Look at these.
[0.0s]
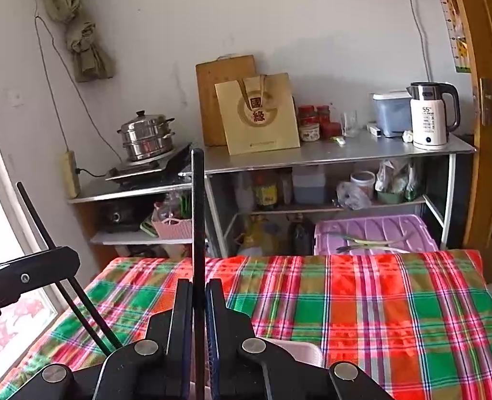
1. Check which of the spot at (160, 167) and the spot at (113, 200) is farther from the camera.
The spot at (113, 200)
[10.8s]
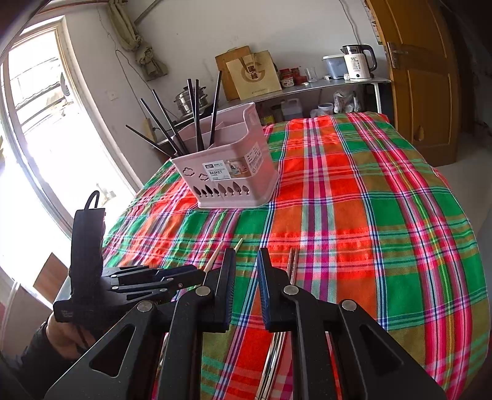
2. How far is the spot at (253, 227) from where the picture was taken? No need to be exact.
0.3 m
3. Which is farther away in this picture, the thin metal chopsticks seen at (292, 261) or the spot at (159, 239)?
The spot at (159, 239)
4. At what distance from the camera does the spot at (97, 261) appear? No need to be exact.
0.1 m
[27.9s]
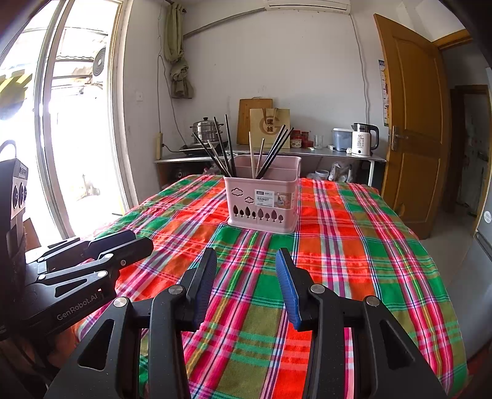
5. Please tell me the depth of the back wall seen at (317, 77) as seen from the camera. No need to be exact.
1.3 m
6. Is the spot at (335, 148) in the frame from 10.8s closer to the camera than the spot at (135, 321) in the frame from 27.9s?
No
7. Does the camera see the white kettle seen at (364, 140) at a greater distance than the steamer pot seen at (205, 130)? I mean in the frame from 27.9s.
No
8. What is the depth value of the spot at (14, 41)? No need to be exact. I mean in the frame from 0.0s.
0.9 m
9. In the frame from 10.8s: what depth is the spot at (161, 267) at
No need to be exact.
0.3 m
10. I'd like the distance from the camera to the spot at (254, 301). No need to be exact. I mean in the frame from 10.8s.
0.2 m
